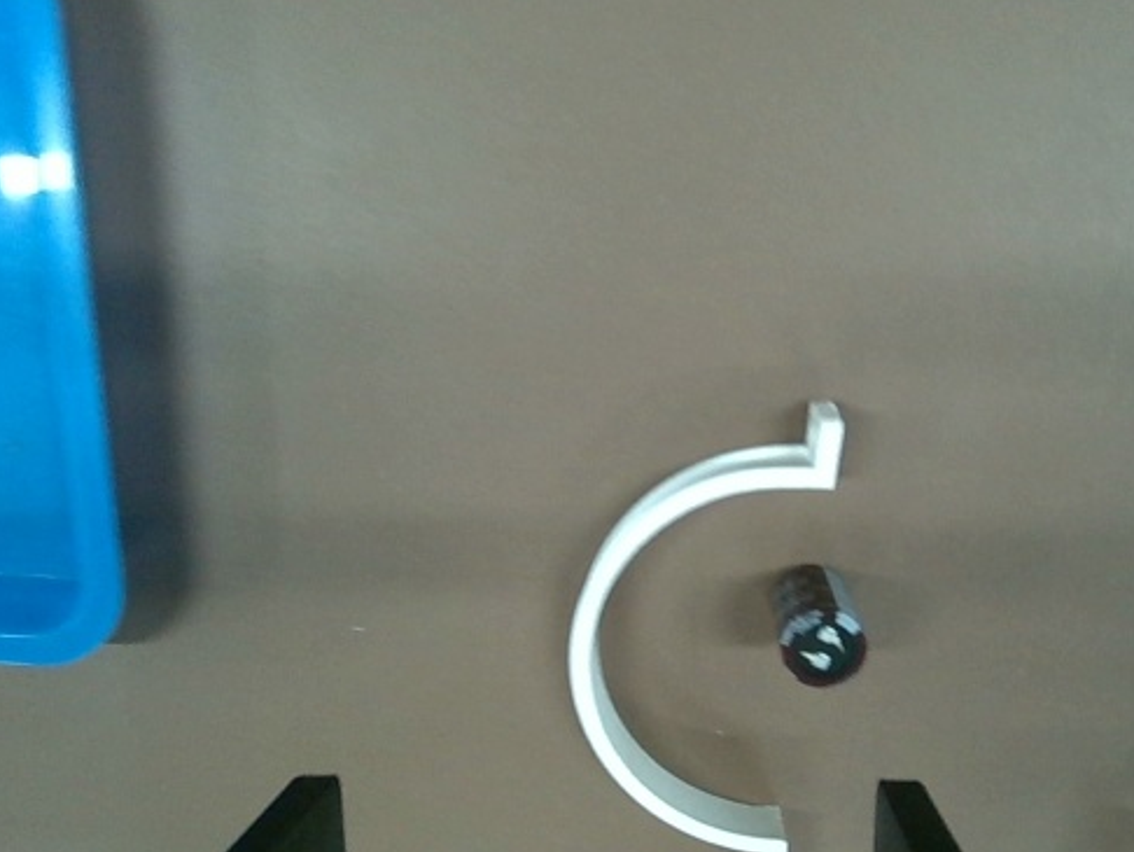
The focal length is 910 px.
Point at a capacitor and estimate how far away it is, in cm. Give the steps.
Location: (820, 622)
Endpoints: (778, 635), (857, 615)
Apparent size = √((857 − 778)² + (635 − 615)²) = 81 px
True size ≈ 2.8 cm
Depth = focal length × true size ÷ apparent size = 910 × 2.8 ÷ 81 = 31.5 cm
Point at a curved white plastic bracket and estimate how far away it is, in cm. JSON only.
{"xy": [586, 645], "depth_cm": 33.8}
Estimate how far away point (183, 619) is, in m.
0.367
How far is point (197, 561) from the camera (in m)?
0.360
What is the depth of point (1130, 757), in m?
0.370
